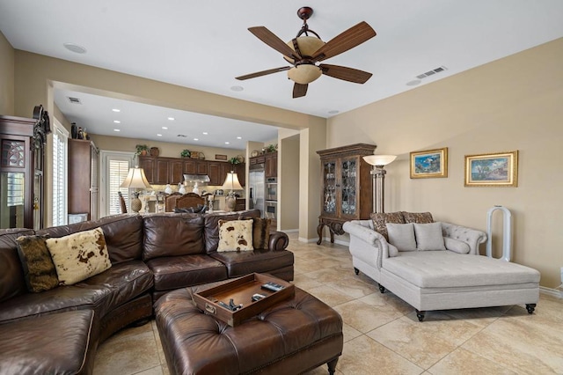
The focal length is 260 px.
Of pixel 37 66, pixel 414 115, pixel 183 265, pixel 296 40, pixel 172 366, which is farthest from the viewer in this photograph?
pixel 414 115

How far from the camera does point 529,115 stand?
309cm

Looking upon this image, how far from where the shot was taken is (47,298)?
176 centimetres

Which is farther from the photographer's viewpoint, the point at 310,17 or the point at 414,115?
the point at 414,115

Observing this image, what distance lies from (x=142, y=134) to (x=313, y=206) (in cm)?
542

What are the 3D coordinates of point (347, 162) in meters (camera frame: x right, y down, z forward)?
(1.27, -0.48, 4.94)

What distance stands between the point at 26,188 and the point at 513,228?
5404mm

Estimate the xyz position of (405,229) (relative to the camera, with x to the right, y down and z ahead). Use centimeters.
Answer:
(160, 54, 331)

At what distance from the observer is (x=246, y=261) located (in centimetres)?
290

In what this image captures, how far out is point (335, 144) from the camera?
575 cm

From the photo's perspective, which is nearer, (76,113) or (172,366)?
(172,366)

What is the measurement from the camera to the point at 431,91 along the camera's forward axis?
402cm

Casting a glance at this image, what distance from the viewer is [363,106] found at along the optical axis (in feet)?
16.8

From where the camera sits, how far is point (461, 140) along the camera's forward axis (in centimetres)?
368

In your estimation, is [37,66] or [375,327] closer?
[375,327]

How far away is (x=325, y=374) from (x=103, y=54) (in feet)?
13.1

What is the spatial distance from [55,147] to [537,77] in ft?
23.4

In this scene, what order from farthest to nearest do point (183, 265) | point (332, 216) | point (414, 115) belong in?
point (332, 216) > point (414, 115) > point (183, 265)

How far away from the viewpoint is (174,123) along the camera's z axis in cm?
632

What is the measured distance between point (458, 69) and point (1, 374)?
502cm

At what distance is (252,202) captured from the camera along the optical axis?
8406 mm

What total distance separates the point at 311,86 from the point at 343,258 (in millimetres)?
2915

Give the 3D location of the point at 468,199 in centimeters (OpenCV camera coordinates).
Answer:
(262, 17, 362)
